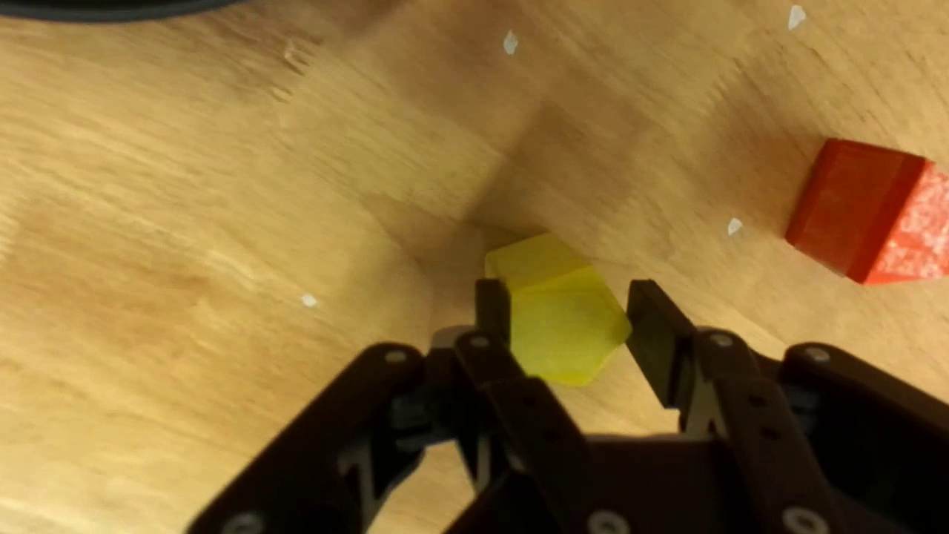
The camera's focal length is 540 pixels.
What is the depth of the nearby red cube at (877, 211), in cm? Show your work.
Actual span ≈ 4.2 cm
Edge pixels: (860, 283), (892, 149)
Span in the image = √((892 − 860)² + (283 − 149)²) = 138 px
Depth = focal length × actual span ÷ span in the image = 540 × 4.2 ÷ 138 = 16.4 cm
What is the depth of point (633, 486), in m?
0.085
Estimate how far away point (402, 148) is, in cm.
17.3
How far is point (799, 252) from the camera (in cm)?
20.9
